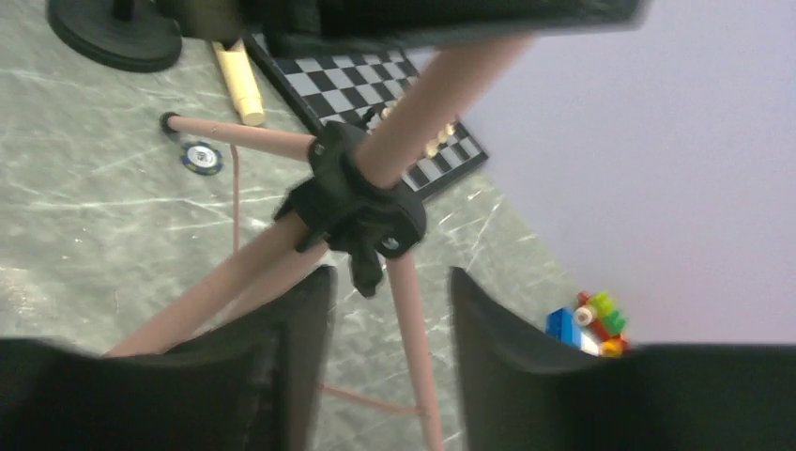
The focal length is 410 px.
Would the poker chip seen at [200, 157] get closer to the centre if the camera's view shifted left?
yes
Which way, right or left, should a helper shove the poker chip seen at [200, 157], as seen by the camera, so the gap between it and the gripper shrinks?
right
